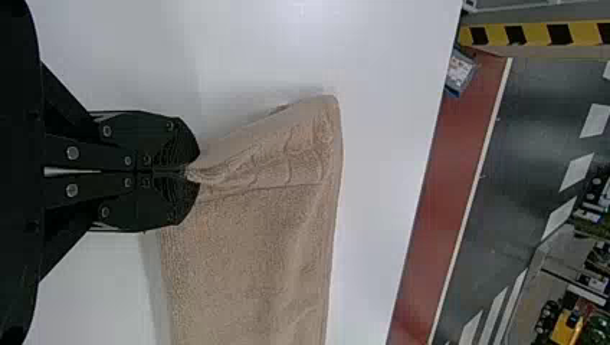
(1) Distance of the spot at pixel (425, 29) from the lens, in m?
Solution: Its depth is about 0.331 m.
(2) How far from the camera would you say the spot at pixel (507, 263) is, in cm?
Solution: About 438.3 cm from the camera.
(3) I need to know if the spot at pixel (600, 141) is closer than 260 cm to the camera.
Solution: no
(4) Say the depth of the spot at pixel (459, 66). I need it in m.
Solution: Estimated at 1.736 m.
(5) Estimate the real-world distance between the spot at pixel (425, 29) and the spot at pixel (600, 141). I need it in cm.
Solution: About 843.6 cm.
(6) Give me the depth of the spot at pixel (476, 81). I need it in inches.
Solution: 86.9 in, roughly.
